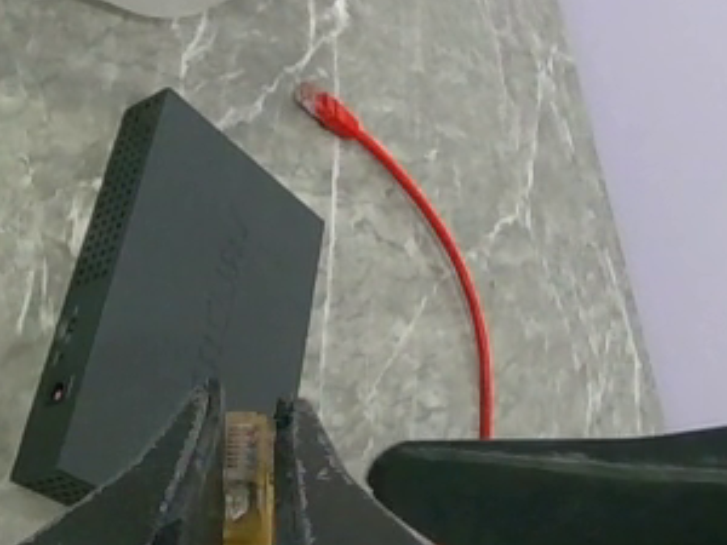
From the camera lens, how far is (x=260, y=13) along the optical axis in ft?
1.553

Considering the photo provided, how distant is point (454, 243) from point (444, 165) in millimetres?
59

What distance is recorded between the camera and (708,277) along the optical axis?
806 mm

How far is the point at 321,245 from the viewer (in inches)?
18.23

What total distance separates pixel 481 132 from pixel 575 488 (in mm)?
514

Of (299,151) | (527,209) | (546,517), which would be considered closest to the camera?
(546,517)

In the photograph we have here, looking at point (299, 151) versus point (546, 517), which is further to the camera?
point (299, 151)

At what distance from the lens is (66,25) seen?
0.363 metres

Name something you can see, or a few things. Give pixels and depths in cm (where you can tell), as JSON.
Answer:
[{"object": "switch", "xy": [187, 299], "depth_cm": 34.2}, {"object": "yellow plug", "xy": [243, 454]}]

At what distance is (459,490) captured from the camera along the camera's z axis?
161mm

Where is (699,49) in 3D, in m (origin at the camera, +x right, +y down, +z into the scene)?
(0.279, -0.186, 0.819)

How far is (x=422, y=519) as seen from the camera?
166 mm

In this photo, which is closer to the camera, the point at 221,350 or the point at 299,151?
the point at 221,350

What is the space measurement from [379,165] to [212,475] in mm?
431

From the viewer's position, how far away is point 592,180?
806 millimetres

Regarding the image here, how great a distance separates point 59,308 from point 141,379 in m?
0.041

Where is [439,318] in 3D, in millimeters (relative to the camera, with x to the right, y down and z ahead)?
(42, 26, 539)

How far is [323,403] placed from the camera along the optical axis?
43.2 centimetres
